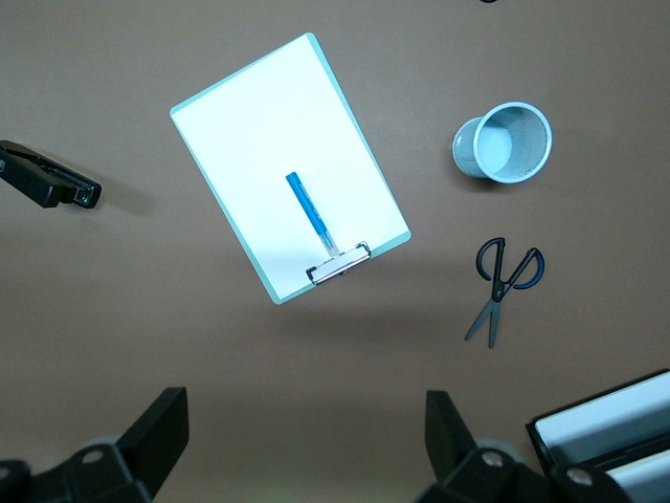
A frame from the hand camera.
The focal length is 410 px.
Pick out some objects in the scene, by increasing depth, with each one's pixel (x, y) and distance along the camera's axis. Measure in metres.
black stapler: [45, 181], 0.484 m
mesh pen cup: [510, 144], 0.540 m
clipboard with white paper: [285, 112], 0.550 m
blue marker: [293, 179], 0.554 m
black scissors: [491, 309], 0.589 m

